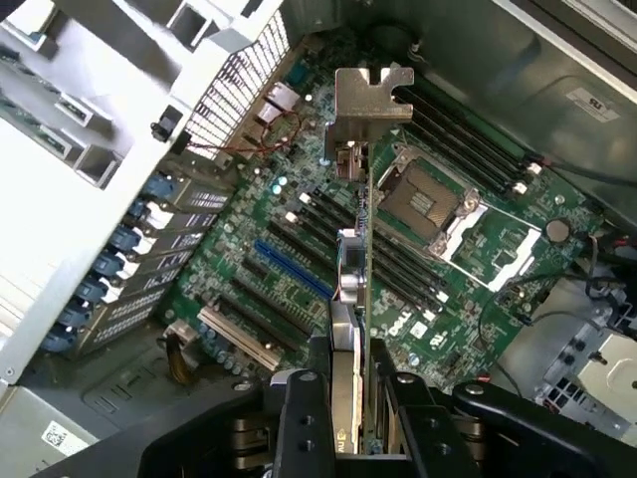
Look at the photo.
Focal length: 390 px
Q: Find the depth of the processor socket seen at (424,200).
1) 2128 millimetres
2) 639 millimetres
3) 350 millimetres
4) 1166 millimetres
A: 3
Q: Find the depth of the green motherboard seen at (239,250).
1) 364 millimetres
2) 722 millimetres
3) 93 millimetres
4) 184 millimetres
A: 1
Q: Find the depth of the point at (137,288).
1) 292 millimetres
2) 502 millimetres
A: 1
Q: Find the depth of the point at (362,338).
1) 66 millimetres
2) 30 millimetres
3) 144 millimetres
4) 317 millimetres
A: 3
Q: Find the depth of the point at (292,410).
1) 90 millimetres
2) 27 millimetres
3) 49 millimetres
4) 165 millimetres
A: 1
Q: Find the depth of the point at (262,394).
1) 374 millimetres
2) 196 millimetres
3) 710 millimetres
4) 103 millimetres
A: 4
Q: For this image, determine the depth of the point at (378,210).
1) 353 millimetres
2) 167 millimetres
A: 1
